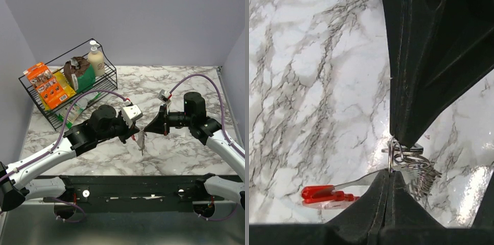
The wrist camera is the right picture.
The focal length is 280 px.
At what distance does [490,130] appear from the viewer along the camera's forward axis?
40.4 centimetres

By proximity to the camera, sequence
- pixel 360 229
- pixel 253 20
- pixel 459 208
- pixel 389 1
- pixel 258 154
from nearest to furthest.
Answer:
pixel 360 229 → pixel 389 1 → pixel 459 208 → pixel 258 154 → pixel 253 20

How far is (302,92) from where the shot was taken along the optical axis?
0.441 metres

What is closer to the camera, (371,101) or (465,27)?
(465,27)

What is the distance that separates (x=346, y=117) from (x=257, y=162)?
5.52 inches

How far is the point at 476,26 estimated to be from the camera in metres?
0.138

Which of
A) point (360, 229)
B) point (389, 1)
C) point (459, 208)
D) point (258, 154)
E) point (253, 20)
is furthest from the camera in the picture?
point (253, 20)

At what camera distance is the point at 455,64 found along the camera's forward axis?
0.146m

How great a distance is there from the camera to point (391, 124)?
0.512 feet

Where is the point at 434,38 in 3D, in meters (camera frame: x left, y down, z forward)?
(-0.028, -0.037, 0.122)

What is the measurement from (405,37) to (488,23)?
0.043 meters

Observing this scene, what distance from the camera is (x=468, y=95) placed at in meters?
0.427

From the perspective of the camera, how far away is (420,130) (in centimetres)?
15.4

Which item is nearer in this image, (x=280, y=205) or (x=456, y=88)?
(x=456, y=88)

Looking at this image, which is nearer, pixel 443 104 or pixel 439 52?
pixel 439 52

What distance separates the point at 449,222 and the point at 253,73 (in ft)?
1.215

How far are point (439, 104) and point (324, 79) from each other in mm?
317

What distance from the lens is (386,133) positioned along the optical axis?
1.347ft

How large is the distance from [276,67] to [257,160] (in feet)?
0.493

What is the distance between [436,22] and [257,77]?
39.2cm

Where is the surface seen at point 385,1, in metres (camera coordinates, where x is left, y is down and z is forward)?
(-0.007, -0.057, 0.135)

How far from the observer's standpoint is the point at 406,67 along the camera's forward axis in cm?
13.6

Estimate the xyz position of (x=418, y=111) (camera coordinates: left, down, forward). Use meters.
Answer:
(-0.025, -0.006, 0.146)
